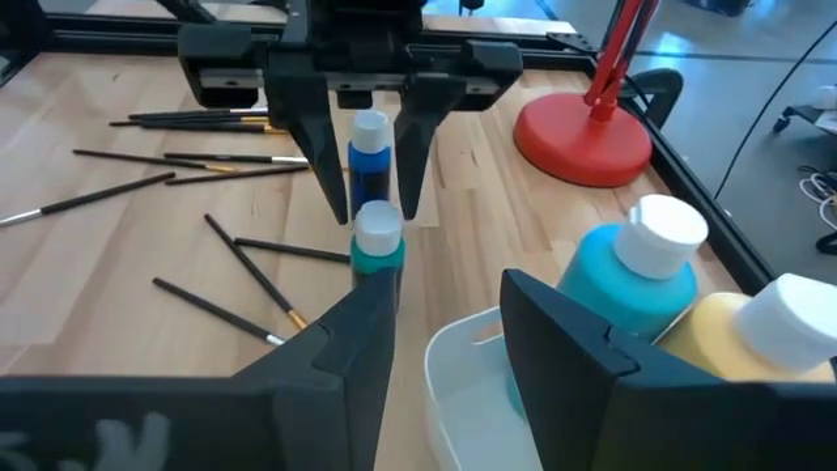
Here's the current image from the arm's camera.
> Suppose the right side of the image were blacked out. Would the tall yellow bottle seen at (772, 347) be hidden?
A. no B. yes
B. yes
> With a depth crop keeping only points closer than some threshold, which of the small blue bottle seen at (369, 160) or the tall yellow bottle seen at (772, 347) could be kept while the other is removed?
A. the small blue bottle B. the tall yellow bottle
B. the tall yellow bottle
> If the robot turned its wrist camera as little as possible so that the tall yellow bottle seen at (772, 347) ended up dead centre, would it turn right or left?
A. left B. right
B. right
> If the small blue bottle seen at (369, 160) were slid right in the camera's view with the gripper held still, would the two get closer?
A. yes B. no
A. yes
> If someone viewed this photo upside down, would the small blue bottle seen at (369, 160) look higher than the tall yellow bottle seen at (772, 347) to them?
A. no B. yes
A. no
